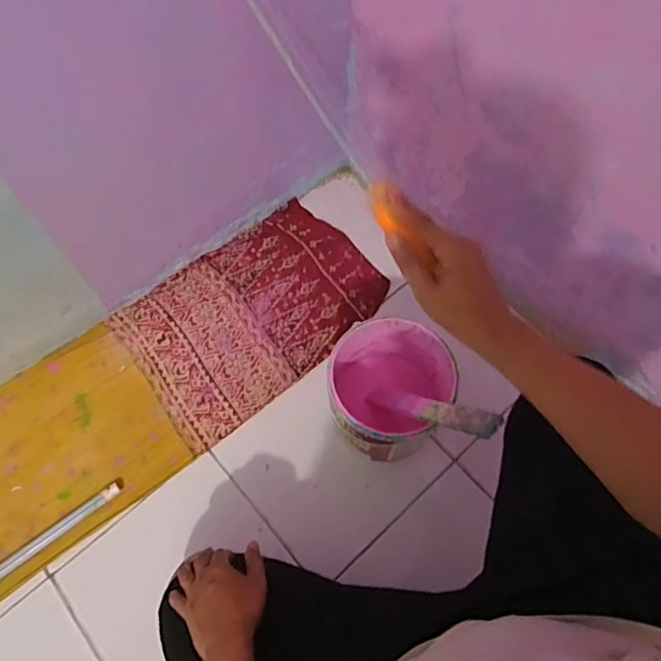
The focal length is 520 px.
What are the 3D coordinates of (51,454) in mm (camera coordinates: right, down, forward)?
(-469, 209, 874)

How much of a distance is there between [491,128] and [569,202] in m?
0.164

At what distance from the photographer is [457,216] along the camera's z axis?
0.978 meters

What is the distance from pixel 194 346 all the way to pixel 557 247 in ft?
2.165

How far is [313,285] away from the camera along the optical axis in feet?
3.350

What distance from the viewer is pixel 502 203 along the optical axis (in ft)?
2.886

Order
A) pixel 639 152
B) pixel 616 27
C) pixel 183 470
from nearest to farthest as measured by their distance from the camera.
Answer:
pixel 616 27 < pixel 639 152 < pixel 183 470

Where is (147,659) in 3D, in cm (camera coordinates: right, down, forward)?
(-27.4, 49.3, 77.8)

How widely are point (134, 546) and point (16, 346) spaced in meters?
0.404

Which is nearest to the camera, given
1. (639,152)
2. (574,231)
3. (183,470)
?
(639,152)

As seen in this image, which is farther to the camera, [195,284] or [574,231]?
[195,284]

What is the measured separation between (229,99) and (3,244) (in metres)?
0.402

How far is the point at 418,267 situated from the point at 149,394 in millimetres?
632

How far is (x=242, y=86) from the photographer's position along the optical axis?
822 millimetres

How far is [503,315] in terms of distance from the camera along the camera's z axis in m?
0.460

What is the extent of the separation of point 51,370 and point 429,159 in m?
0.793

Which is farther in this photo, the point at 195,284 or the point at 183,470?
the point at 195,284

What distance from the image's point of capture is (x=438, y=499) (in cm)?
92.2

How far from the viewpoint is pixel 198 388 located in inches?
36.99

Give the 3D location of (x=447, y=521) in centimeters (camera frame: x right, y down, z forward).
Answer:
(20.4, 33.3, 90.7)

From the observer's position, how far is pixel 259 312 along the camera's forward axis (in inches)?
39.50

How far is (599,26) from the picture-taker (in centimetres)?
57.6

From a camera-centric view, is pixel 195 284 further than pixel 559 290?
Yes
